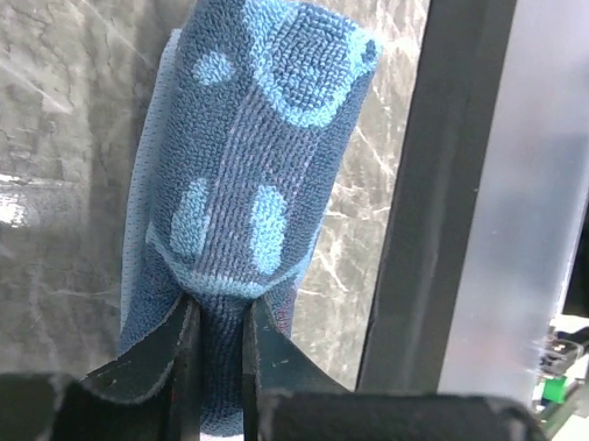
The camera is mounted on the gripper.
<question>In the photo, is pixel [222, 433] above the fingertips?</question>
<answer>no</answer>
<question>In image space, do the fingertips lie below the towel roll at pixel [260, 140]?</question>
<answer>yes</answer>
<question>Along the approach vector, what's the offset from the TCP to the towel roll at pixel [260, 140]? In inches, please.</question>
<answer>0.4</answer>
